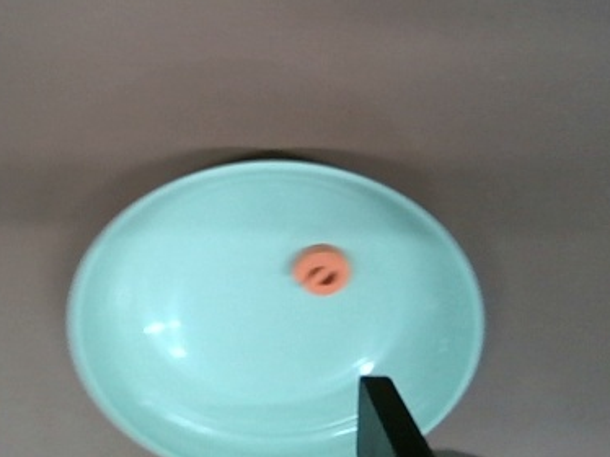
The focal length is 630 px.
What's the distance from my viewpoint to the blue plate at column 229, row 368? Measure in inches. Digits only.
13.5
Do we move right or left to line up with the blue plate?
right
